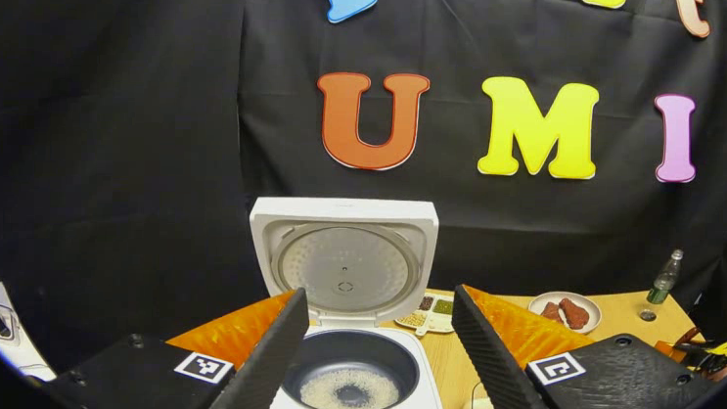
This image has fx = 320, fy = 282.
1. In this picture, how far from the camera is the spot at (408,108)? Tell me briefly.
0.804 m.
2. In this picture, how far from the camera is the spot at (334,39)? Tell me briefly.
0.806 m.
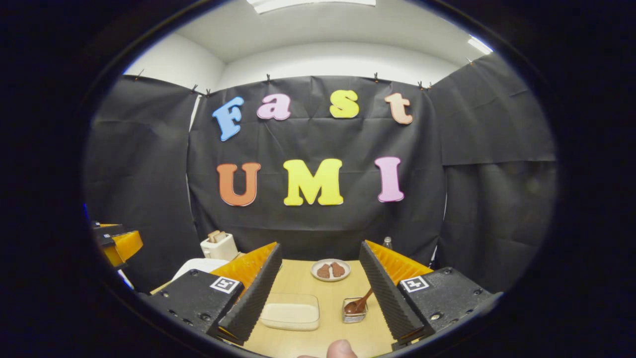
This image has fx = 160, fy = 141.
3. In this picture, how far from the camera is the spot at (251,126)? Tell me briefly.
0.948 m.
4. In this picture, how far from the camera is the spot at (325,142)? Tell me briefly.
0.997 m.
